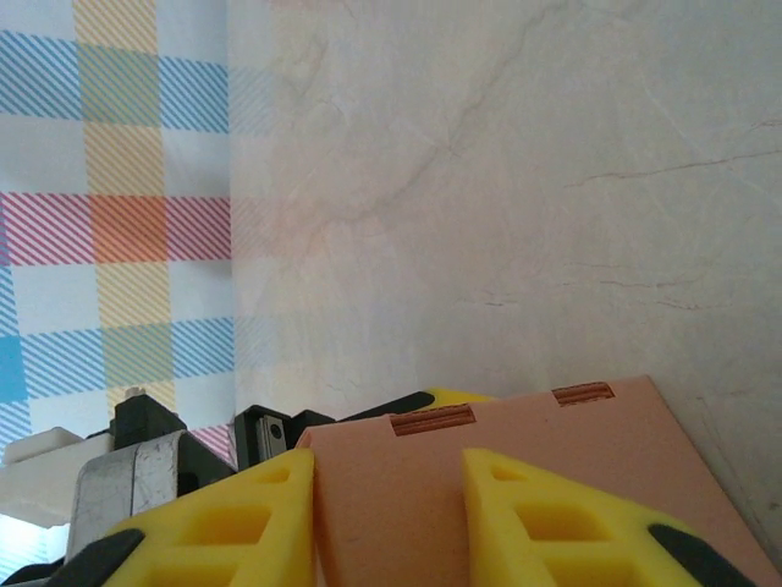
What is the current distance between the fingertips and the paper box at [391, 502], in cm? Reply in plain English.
Straight-line range from the fingertips to the paper box at [391, 502]: 0.5 centimetres.
